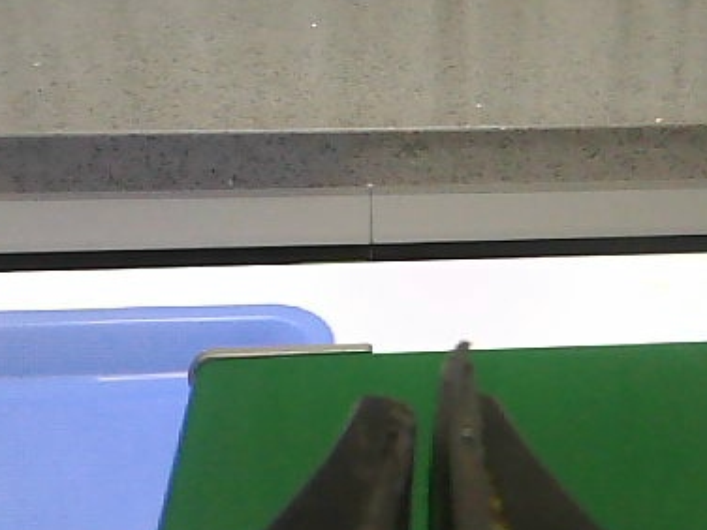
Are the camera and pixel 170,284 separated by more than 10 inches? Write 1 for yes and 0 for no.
1

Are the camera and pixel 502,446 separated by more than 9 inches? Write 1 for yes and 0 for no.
0

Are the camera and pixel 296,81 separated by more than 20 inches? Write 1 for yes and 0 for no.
1

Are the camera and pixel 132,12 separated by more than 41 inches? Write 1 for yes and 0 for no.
0

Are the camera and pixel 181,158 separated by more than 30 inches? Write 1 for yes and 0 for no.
0

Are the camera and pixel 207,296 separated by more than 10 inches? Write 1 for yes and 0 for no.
1

